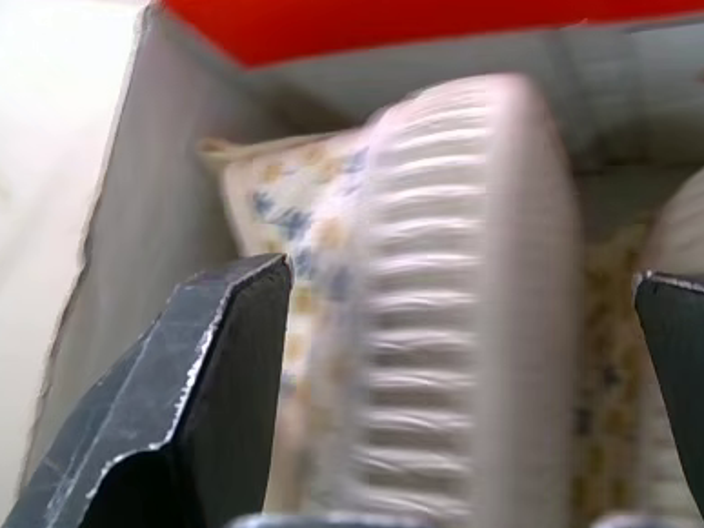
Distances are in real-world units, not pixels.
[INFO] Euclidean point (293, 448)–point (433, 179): 4.6 centimeters
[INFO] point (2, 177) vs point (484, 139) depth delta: 15.6 centimeters
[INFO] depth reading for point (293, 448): 10.9 centimeters
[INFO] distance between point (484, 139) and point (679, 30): 3.6 centimeters
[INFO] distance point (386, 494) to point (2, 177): 22.0 centimeters
